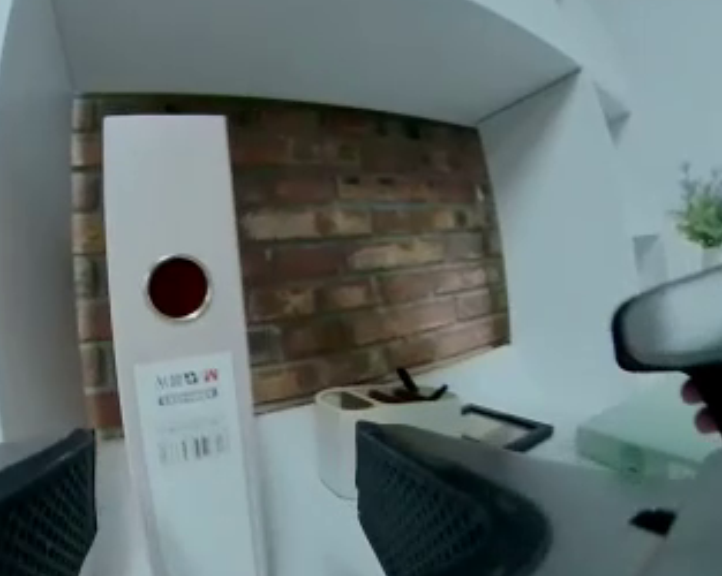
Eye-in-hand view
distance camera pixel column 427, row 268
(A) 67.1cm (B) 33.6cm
A

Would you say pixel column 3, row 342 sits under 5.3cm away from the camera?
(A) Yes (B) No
B

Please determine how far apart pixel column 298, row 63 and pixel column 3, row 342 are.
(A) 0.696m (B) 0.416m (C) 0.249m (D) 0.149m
B

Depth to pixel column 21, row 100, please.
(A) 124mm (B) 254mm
A

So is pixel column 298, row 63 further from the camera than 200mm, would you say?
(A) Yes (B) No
A

